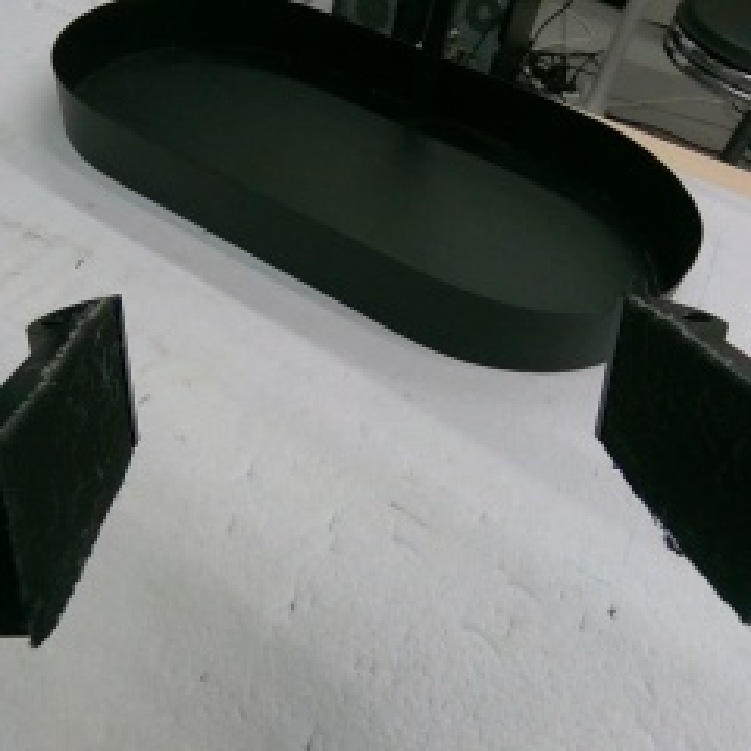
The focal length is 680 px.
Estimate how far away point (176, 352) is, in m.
0.23
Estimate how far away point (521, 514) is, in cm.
20.2
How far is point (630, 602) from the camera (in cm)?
18.8
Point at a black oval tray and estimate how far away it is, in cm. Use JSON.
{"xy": [452, 201], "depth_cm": 30.9}
